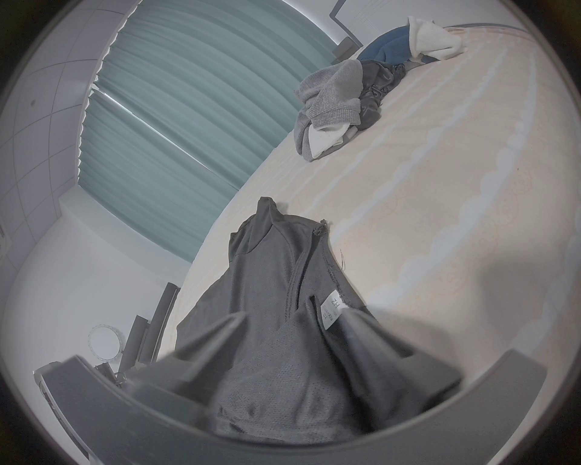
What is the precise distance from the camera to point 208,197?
5.388 feet

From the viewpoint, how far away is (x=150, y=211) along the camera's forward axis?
5.536ft

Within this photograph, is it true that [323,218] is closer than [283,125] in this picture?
Yes

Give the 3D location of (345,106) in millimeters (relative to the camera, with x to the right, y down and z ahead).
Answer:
(87, -198, 198)

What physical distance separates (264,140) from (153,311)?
257.4 cm

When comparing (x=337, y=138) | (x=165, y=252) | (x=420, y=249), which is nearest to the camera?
(x=420, y=249)

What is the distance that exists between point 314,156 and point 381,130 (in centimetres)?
13.1

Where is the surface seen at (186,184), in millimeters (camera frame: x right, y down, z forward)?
(-1159, -535, 1516)

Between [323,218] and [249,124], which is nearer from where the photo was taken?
[323,218]

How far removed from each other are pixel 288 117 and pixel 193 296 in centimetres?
144.9

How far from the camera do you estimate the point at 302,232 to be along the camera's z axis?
185 millimetres

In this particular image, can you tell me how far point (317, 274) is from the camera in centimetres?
14.2

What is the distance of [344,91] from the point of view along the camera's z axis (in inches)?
8.16

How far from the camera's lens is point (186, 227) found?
1.904 m

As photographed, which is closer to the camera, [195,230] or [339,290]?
[339,290]

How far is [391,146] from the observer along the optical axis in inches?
6.02

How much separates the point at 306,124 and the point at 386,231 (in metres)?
0.324

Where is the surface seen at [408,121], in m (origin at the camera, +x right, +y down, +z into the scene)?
(0.154, -0.144, 0.147)

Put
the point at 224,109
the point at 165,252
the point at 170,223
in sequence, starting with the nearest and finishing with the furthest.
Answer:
the point at 224,109 → the point at 170,223 → the point at 165,252

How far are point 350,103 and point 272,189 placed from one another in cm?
28.5

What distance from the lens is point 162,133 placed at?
1.134 metres

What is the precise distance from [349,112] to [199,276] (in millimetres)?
740

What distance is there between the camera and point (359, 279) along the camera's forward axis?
11.0cm
